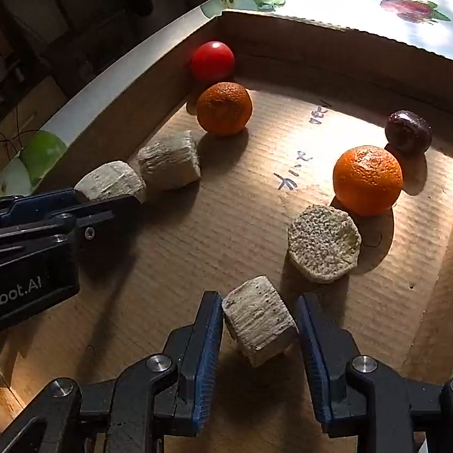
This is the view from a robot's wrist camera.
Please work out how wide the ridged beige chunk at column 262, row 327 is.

I'd say 2.1 centimeters.

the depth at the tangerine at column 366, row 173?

About 13.5 centimeters.

